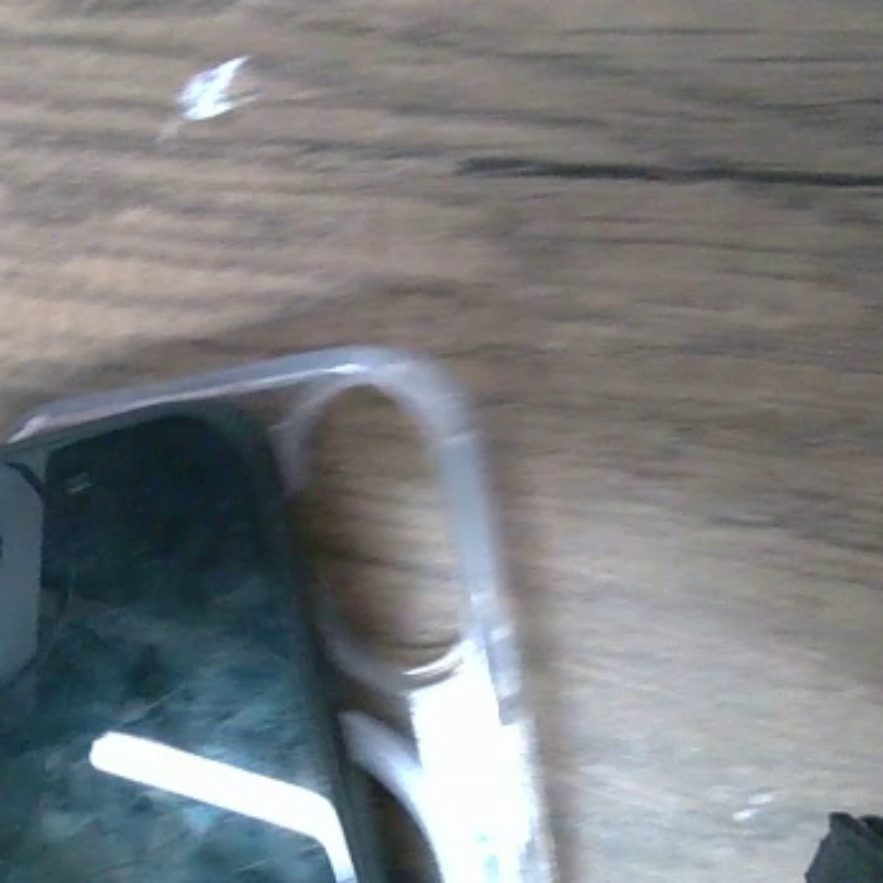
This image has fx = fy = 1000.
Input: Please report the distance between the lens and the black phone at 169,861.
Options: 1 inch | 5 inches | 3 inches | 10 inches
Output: 5 inches
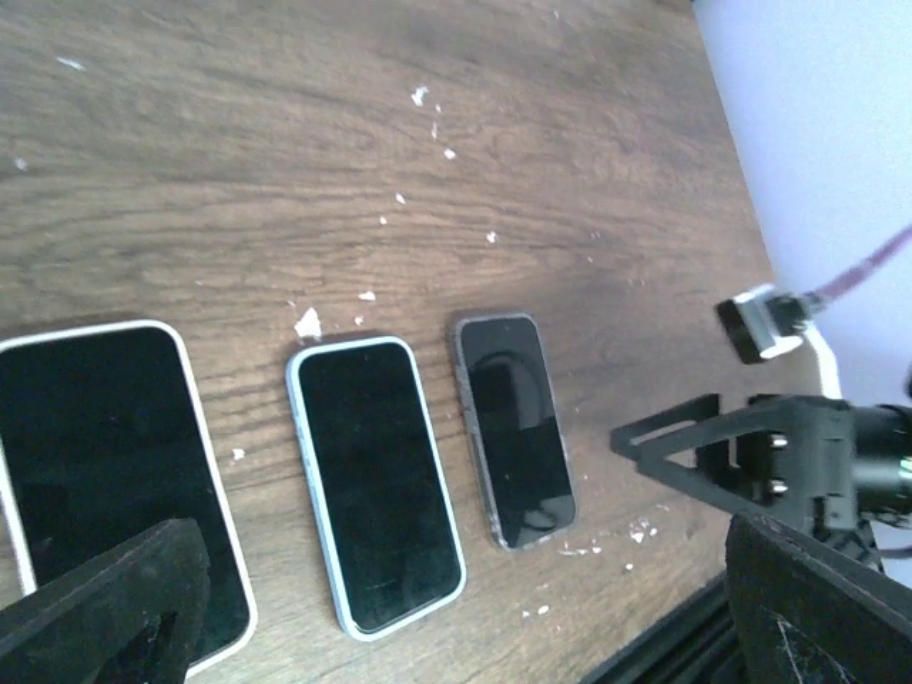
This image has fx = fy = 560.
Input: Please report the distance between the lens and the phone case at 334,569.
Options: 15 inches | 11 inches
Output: 11 inches
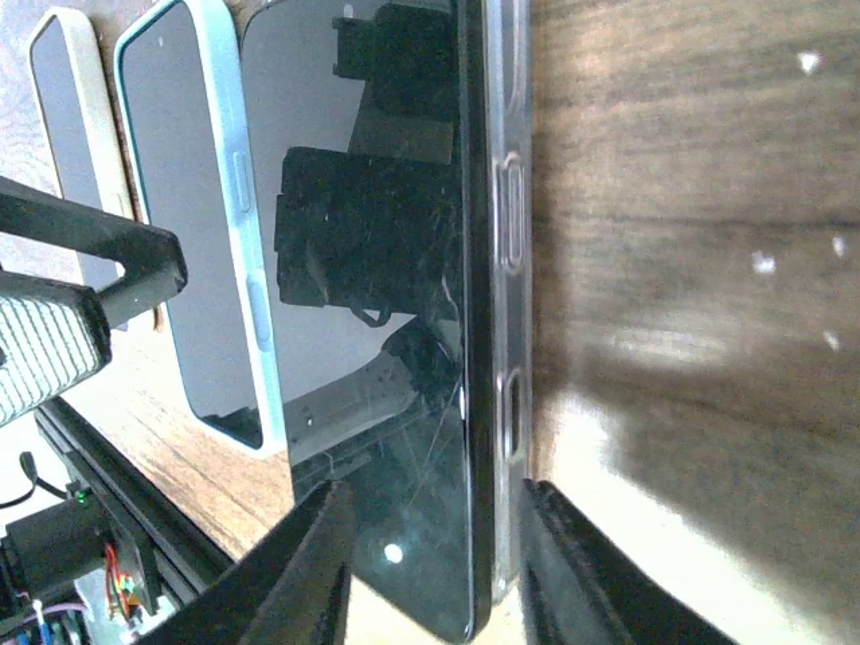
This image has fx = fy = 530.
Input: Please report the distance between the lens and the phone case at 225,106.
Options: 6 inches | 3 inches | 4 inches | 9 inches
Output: 6 inches
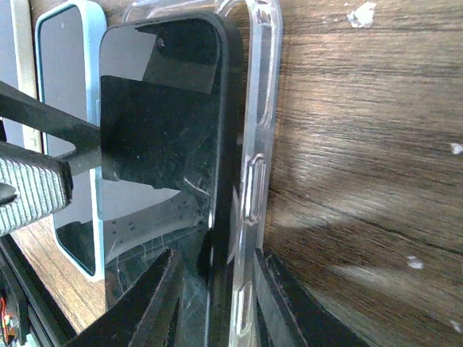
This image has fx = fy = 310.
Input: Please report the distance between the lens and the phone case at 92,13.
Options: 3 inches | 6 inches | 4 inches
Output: 6 inches
